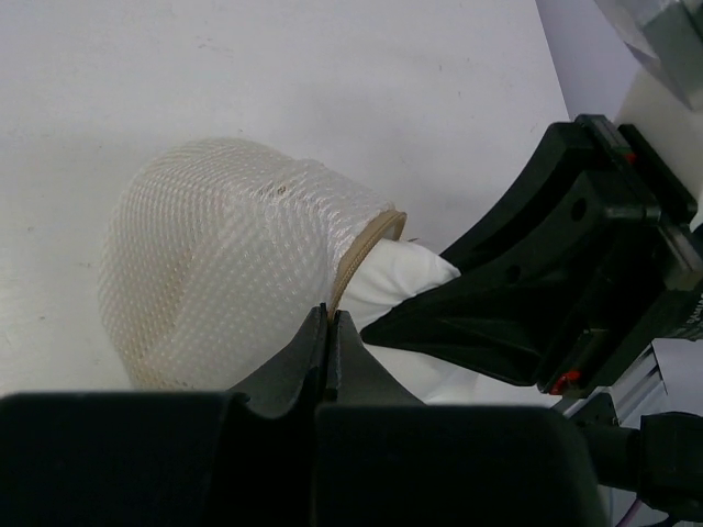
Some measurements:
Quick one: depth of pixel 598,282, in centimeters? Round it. 14 centimeters.
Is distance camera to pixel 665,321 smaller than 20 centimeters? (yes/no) Yes.
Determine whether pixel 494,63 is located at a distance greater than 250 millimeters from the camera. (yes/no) Yes.
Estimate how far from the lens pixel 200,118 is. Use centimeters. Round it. 30 centimeters.
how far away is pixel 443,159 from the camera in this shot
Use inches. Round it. 18 inches.
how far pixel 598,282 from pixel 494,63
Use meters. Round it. 0.50 meters.
